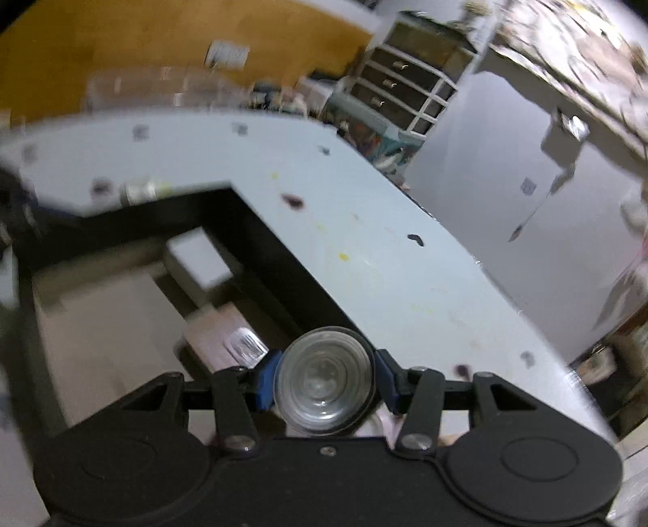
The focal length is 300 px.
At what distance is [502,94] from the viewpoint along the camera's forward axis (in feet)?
2.864

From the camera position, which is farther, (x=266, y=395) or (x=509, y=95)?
(x=509, y=95)

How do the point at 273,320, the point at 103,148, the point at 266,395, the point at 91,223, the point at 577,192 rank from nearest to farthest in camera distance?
the point at 266,395 → the point at 91,223 → the point at 273,320 → the point at 103,148 → the point at 577,192

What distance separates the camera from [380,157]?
3.542 feet

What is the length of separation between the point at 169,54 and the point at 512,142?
4.265ft

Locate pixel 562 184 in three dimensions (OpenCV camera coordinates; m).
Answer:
(0.857, -0.361, 0.832)

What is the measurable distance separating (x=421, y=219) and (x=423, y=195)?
820mm

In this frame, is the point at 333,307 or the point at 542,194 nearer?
the point at 333,307

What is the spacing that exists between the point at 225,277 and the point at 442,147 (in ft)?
3.975

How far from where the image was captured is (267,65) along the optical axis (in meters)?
0.991

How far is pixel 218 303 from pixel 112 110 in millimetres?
487

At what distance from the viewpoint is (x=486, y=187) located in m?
1.057

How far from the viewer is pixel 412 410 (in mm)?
70

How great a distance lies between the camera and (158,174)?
303 millimetres

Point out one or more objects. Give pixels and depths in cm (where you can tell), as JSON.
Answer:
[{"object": "case", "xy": [219, 328], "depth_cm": 19.9}, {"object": "block", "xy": [199, 260], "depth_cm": 21.4}, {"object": "small clear round jar", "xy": [324, 379]}, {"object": "box", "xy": [251, 227], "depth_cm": 21.9}]

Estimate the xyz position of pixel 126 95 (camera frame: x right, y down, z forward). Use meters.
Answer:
(-0.531, -0.482, 0.535)

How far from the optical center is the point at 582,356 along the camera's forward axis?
0.883 m

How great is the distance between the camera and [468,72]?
3.051 feet
